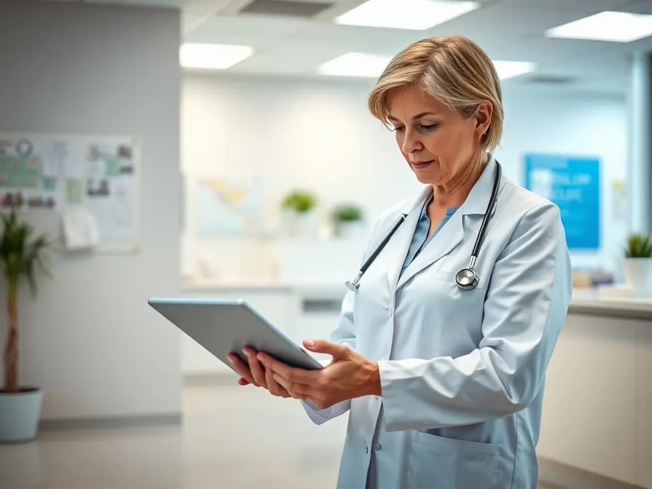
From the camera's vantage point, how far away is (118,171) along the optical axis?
5961 mm

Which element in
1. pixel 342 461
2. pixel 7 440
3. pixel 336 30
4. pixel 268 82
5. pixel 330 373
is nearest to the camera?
pixel 330 373

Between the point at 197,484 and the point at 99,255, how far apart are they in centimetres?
223

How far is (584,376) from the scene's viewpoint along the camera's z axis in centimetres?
427

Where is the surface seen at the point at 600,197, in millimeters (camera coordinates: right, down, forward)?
(3259, -555, 9664)

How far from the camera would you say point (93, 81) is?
19.4 feet

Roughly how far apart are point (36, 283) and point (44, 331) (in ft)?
1.13

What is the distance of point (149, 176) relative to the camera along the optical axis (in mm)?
6012

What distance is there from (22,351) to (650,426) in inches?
163

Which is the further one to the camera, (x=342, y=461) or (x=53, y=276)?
(x=53, y=276)

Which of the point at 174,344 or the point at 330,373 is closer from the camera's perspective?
the point at 330,373

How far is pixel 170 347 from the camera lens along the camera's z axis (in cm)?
606

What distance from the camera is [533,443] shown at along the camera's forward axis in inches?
65.2

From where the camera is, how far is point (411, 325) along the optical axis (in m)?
1.64

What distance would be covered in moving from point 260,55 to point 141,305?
2.72 m

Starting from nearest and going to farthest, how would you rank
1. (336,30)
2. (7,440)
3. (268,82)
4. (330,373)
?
(330,373) → (7,440) → (336,30) → (268,82)

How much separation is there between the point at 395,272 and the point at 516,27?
5182mm

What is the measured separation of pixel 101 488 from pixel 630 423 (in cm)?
269

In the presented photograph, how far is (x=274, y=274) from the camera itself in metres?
8.37

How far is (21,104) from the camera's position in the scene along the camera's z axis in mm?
5805

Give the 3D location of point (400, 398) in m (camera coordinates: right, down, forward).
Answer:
(0.14, 0.28, 1.49)

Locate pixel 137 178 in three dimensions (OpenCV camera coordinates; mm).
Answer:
(-1384, -485, 5992)
